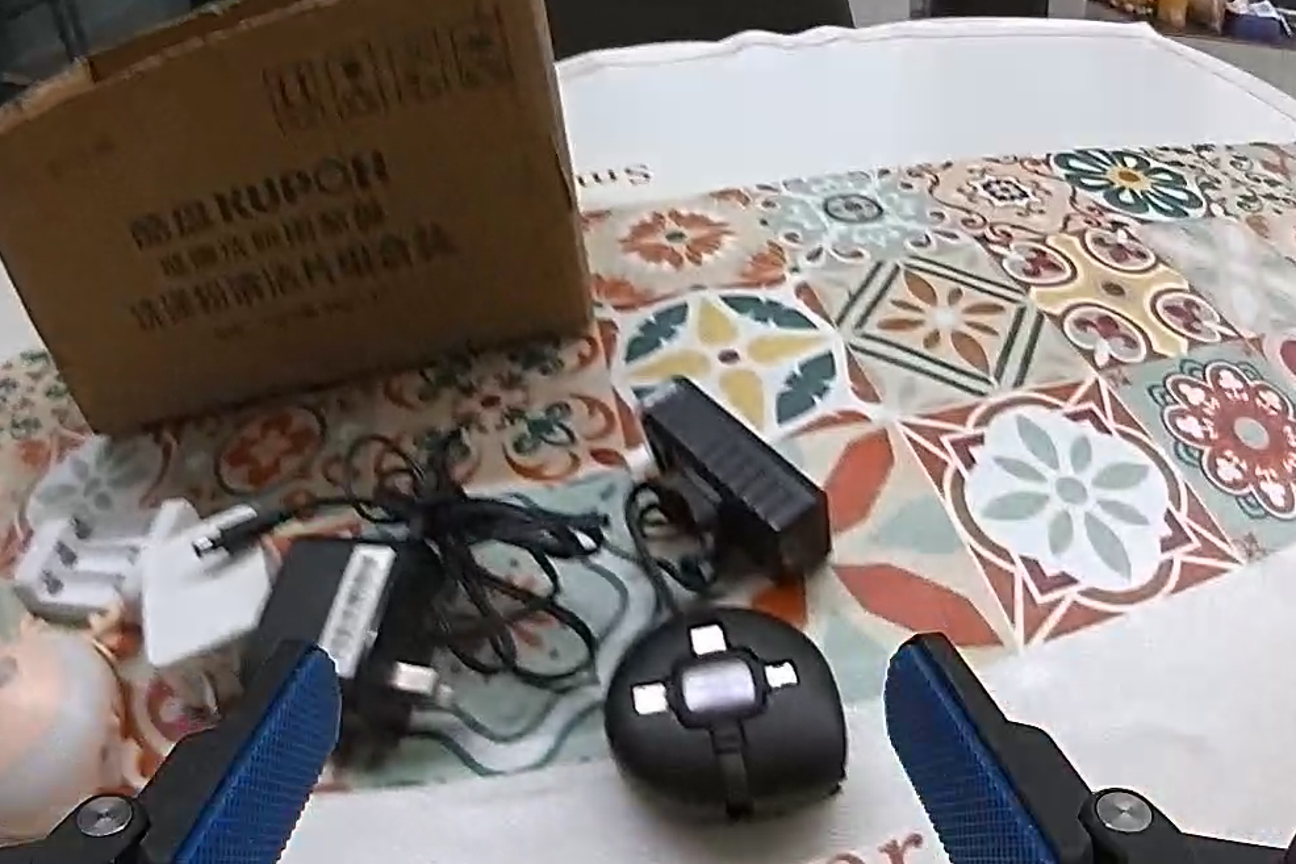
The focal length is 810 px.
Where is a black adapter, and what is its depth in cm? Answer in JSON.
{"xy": [724, 487], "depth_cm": 21.8}
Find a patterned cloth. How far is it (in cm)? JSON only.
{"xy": [1067, 385], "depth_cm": 26.3}
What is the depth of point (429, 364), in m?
0.321
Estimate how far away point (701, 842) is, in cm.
16.9
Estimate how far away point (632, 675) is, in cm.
18.1
